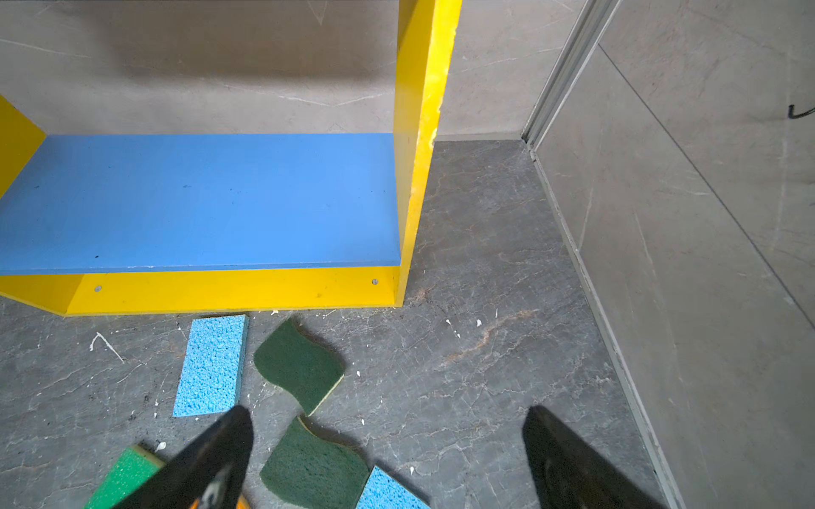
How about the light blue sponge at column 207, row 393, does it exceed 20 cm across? no
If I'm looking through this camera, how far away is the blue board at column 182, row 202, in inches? 14.0 in
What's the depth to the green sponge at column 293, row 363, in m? 0.385 m
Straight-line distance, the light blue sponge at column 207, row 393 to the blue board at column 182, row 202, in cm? 23.3 cm
